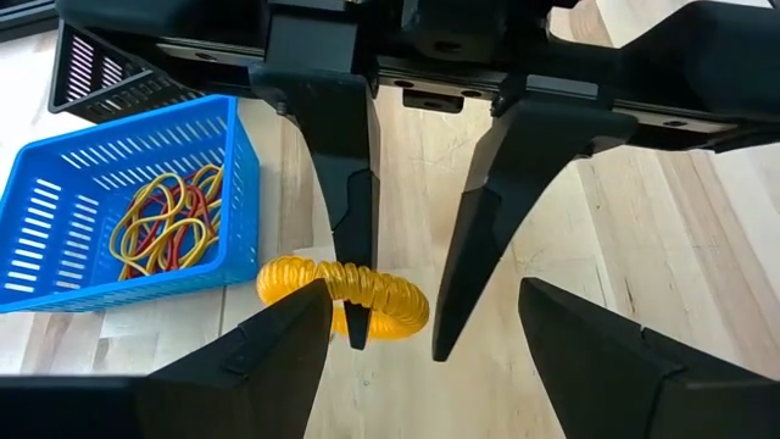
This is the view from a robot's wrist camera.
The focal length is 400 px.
Check the distance from my fingertips to the blue basket at 73,183. Reply in plain English.
Answer:
Around 0.287 m to the blue basket at 73,183.
